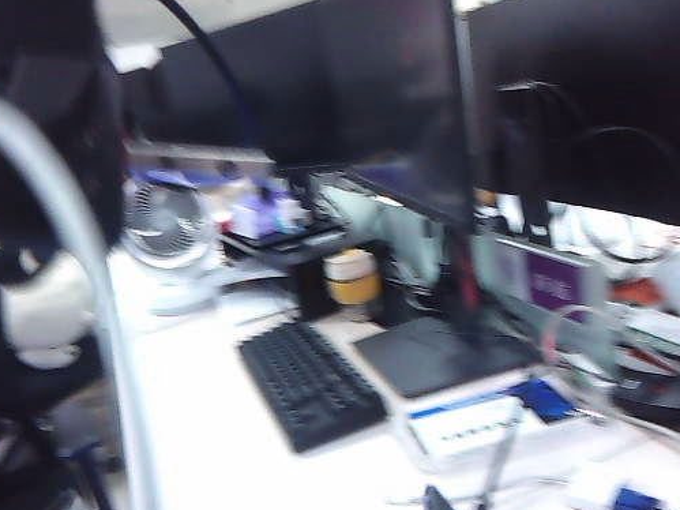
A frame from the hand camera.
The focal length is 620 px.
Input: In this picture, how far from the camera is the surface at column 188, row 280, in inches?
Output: 55.6 in.
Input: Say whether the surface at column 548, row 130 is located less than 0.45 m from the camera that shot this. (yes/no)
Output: No.
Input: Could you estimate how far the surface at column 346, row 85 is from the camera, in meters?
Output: 1.030 m.
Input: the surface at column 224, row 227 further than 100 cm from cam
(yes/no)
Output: Yes.
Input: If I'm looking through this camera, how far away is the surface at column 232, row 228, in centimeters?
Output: 142.4 cm.
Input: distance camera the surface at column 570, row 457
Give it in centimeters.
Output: 68.0 cm.
